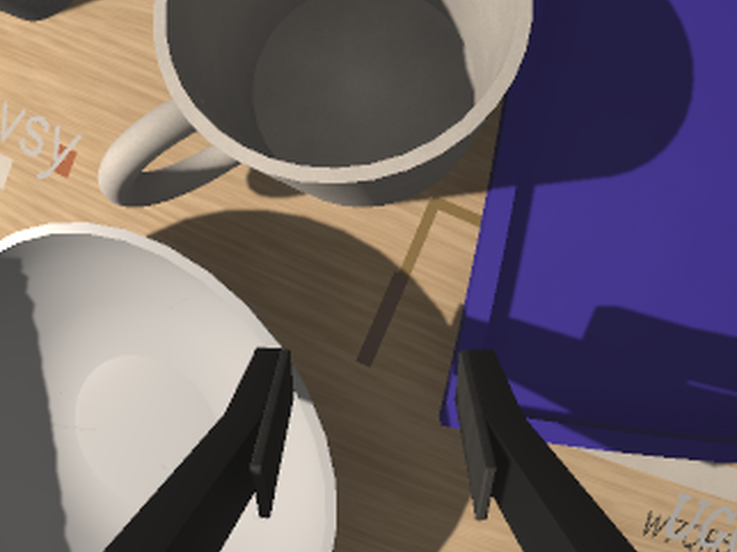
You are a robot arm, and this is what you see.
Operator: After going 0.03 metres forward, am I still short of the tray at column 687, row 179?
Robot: yep
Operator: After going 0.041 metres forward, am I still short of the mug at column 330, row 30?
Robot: yep
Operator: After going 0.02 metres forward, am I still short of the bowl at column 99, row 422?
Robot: yep
